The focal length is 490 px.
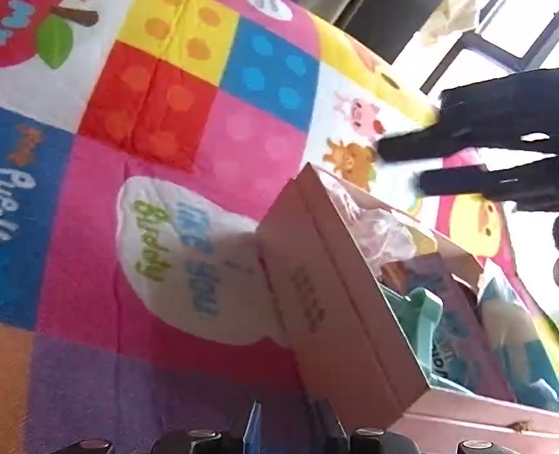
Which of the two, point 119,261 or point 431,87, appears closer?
point 119,261

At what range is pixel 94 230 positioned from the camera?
26.0cm

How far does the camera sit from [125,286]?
23.9cm

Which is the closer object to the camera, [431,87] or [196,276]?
[196,276]

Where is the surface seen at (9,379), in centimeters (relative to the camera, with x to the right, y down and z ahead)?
(-10.1, 5.4, 15.7)

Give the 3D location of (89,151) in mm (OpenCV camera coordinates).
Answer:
(-132, -55, 324)

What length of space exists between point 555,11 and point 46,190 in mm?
3039

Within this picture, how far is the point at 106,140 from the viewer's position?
353 millimetres

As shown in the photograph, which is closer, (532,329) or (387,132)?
(532,329)

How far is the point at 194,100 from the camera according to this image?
0.40m

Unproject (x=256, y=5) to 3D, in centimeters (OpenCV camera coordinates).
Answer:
(-2.4, -23.5, 48.2)

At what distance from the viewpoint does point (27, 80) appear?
32.1 cm

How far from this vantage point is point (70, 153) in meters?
0.31

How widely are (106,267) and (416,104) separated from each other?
1.571 feet

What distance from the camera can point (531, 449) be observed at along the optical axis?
26.7cm

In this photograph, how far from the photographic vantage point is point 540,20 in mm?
2529

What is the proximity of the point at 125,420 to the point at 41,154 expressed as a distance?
0.19 metres

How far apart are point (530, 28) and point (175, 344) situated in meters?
3.14

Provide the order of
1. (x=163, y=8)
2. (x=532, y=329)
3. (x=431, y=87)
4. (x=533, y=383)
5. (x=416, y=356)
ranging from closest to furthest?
(x=416, y=356) → (x=533, y=383) → (x=532, y=329) → (x=163, y=8) → (x=431, y=87)

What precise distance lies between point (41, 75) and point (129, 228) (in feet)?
0.51

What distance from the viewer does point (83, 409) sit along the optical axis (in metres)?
0.17

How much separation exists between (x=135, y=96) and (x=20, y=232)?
0.18 metres

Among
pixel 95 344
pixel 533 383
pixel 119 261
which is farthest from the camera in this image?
pixel 533 383
